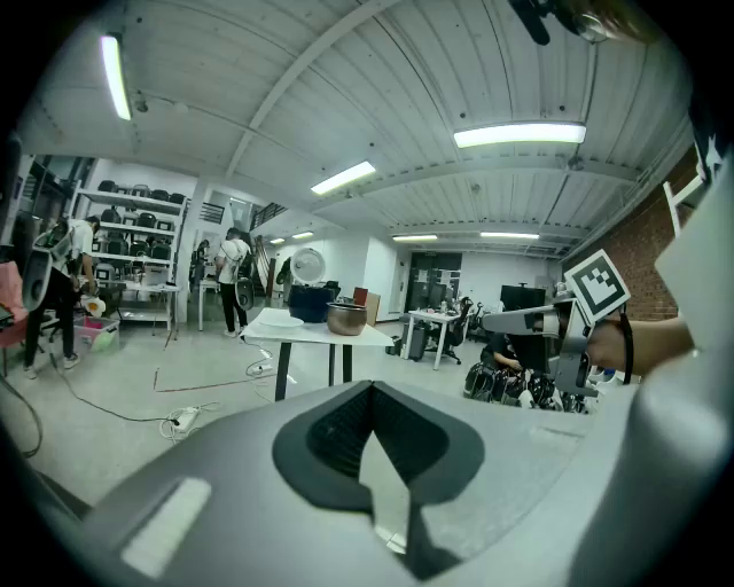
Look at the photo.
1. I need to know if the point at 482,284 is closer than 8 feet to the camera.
no
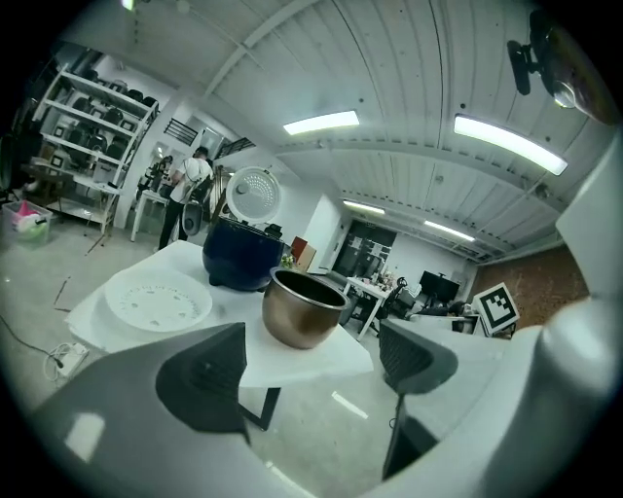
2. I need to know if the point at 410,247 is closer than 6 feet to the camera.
no
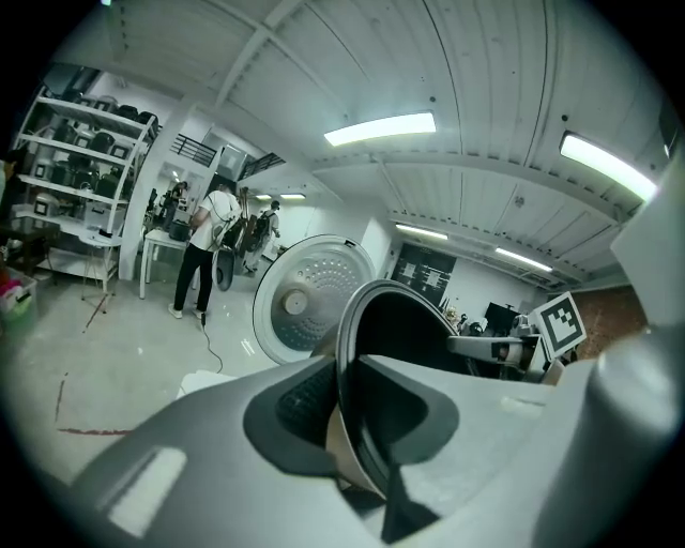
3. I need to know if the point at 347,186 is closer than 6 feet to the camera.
no
